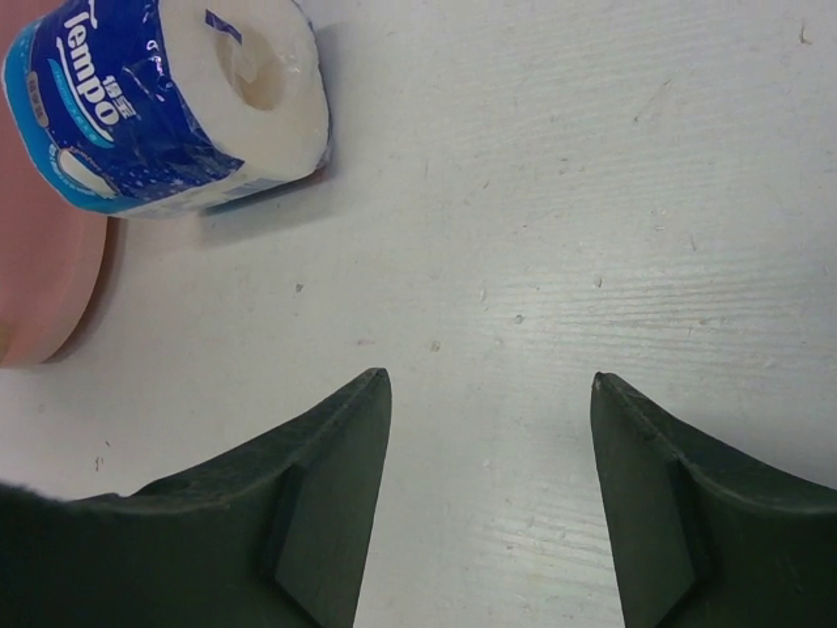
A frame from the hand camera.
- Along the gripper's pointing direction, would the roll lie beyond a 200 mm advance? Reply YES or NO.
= NO
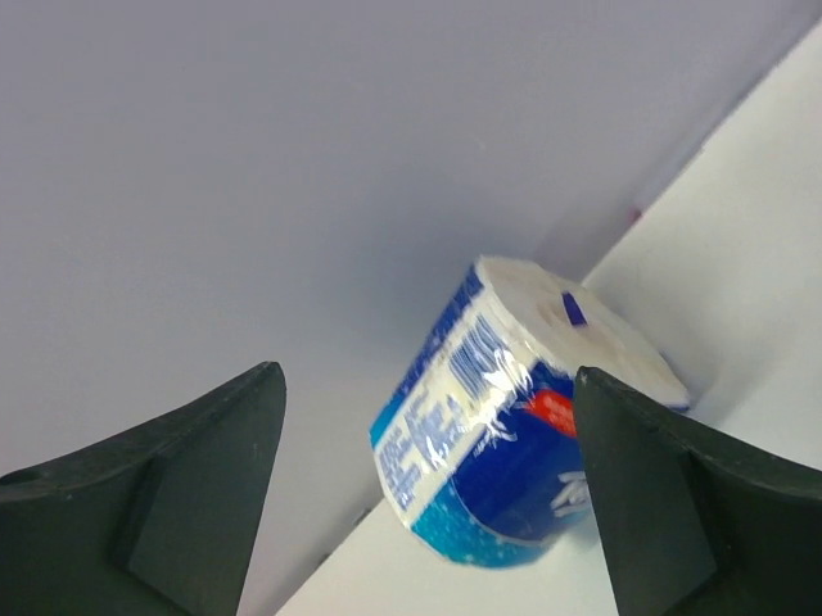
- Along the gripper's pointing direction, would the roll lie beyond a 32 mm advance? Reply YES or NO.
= NO
